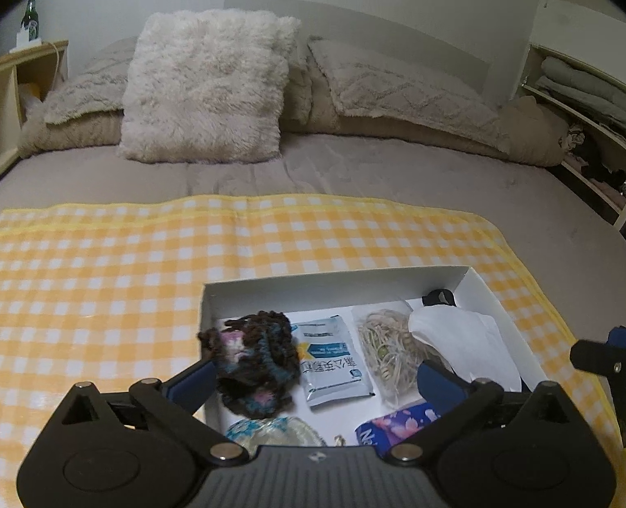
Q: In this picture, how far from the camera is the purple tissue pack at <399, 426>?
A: around 17.8 cm
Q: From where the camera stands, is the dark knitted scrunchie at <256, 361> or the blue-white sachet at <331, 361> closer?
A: the dark knitted scrunchie
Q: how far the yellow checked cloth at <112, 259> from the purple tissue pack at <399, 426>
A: around 37.5 cm
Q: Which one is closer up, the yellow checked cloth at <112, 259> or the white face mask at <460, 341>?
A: the white face mask
